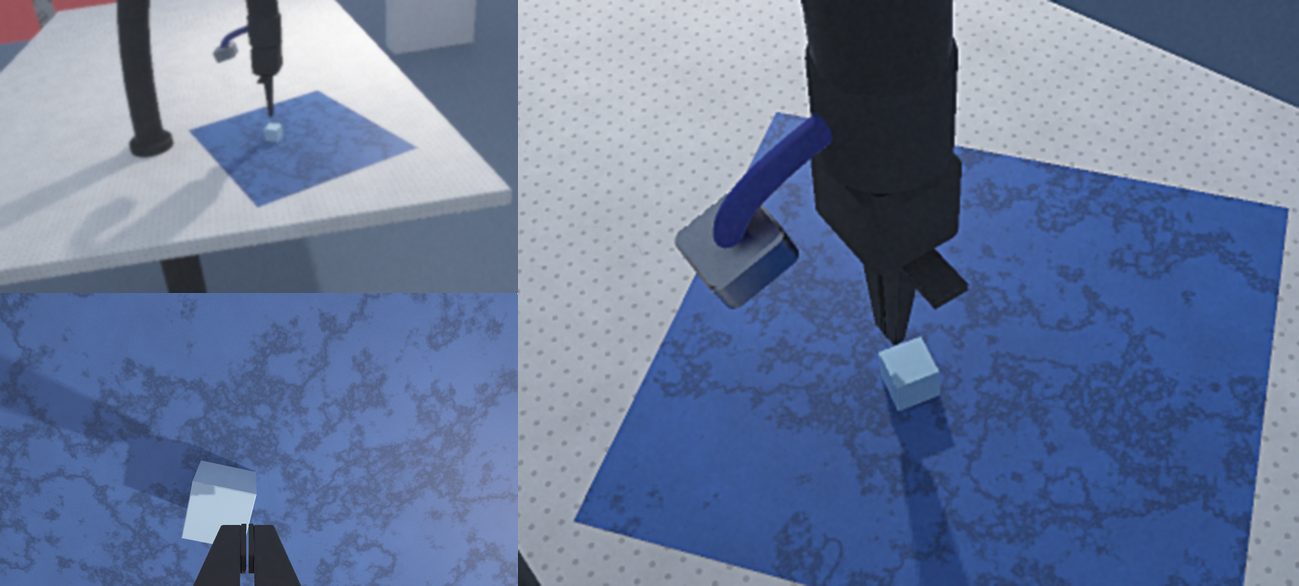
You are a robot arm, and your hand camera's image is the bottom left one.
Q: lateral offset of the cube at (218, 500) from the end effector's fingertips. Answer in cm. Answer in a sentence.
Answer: Taken left-right from the claw, the cube at (218, 500) is located 1.2 centimetres to the left.
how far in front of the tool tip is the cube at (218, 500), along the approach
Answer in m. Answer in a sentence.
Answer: The forward offset of the cube at (218, 500) from the gripper's fingertips along the gripper's pointing direction is 0.018 metres.
